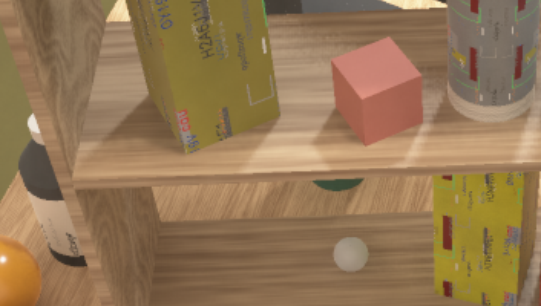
the ball located at 350,254 z-depth:
98.9 cm
depth gap the spot at pixel 299,262 vs the spot at pixel 213,97:
24.4 cm
closest between the spot at pixel 370,72 and the spot at pixel 118,282:
the spot at pixel 370,72
depth reading for the spot at pixel 177,2:
71.6 cm
dist the ball located at 350,254 to the spot at pixel 299,262:
5.3 cm
